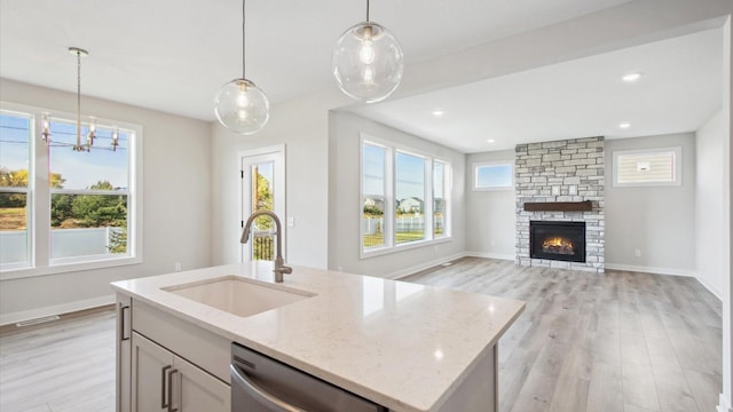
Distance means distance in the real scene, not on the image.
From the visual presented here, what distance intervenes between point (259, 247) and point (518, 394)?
12.4ft

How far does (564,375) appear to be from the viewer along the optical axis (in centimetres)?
257

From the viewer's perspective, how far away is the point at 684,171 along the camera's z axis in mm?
6148

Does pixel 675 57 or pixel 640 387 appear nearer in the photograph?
pixel 640 387

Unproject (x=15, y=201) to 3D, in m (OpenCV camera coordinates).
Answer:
(-3.92, -0.04, 3.75)

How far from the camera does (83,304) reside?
4.12m

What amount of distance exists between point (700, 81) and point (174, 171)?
6.71 meters

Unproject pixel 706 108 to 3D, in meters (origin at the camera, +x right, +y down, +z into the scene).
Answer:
(4.67, -1.35, 4.62)

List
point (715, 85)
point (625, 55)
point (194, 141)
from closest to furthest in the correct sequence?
point (625, 55) < point (715, 85) < point (194, 141)

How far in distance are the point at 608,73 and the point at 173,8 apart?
4.03 metres

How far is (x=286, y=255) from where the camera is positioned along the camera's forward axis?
4520mm

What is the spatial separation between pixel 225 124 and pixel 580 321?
4.10m

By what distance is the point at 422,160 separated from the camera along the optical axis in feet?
22.7

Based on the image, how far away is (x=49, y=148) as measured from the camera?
3963 mm

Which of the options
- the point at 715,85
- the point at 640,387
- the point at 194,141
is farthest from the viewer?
the point at 194,141

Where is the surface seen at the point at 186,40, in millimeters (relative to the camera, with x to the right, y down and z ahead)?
(-1529, -1403, 2848)

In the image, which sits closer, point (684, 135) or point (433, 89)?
point (433, 89)

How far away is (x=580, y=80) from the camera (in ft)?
12.0

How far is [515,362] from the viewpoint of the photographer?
2.81 meters

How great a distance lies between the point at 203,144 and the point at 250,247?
1.91m

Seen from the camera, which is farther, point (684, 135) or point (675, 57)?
point (684, 135)

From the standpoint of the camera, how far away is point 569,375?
2566 mm

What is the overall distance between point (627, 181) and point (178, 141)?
8210mm
